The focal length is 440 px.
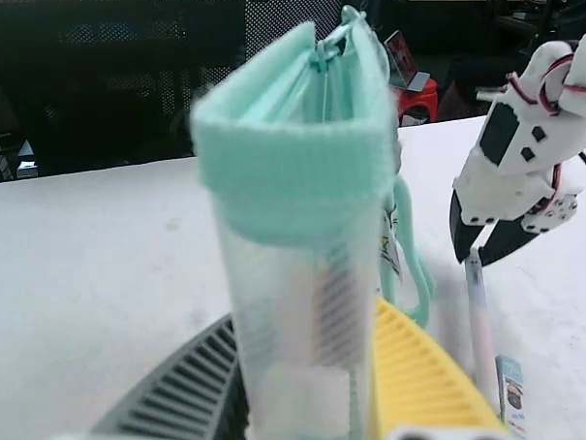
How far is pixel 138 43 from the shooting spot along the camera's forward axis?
505mm

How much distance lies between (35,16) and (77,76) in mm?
80

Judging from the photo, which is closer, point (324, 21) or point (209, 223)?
point (209, 223)

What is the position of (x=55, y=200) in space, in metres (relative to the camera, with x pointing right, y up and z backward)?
(-0.220, 0.018, -0.410)

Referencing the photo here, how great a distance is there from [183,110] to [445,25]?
1.861m

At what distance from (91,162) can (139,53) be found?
18.2 cm

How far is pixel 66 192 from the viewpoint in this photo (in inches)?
16.56

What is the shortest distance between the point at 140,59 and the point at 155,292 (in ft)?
1.061

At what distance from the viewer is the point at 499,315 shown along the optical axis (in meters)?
0.323

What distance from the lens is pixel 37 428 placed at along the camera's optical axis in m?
0.239

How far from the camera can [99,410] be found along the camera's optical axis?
250 millimetres

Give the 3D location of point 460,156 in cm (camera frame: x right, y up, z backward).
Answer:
(20.4, 7.7, -52.9)

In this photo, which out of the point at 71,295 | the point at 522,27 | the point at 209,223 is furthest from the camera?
the point at 522,27

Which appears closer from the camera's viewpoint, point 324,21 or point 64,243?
point 64,243

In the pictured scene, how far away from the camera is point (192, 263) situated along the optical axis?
35.2 cm

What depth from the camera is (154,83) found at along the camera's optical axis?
55.2 cm

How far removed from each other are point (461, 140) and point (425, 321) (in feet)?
1.105

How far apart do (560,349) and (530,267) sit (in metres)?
0.087

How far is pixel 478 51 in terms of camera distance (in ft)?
6.886

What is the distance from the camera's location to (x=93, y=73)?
0.522 meters

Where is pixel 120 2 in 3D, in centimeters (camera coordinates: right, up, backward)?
(-17.8, 22.4, -45.4)

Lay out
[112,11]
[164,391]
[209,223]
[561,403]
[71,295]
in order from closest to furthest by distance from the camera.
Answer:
[164,391] < [561,403] < [71,295] < [209,223] < [112,11]

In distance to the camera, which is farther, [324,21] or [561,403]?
[324,21]
